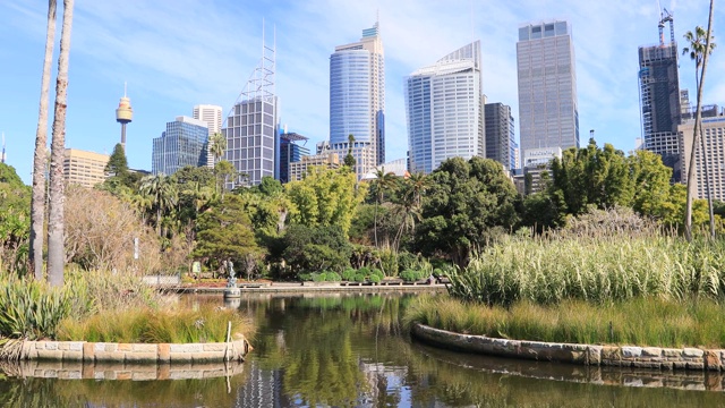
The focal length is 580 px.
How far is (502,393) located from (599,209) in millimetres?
36455

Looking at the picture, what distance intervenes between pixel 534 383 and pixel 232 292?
2196 cm

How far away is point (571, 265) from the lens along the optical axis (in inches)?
531

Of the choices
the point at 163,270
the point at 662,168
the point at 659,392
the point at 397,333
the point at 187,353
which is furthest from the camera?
the point at 662,168

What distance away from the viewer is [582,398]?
8.66m

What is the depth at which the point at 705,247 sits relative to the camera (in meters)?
14.1

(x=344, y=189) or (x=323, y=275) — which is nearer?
(x=323, y=275)

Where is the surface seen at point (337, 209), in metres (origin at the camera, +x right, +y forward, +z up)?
(-2.27, 51.97, -0.45)

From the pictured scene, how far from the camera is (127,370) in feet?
34.9

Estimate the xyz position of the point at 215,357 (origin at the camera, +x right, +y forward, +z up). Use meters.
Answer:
(-2.84, 11.32, -2.97)

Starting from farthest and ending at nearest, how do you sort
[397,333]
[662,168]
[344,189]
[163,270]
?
[344,189], [662,168], [163,270], [397,333]

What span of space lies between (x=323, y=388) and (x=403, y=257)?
3924cm

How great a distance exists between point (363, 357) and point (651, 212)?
3702cm

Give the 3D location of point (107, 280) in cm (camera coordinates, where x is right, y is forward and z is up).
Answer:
(-586, 1341, -176)

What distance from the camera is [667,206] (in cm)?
4228

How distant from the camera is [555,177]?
45.3 m

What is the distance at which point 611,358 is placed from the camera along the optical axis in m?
10.9

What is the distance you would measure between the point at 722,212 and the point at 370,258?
1528 inches

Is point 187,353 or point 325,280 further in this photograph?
point 325,280

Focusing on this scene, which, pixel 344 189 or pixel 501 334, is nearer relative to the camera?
pixel 501 334

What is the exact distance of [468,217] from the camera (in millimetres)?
46688

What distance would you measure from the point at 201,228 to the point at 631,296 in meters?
37.7

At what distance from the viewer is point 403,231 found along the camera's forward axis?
192 feet
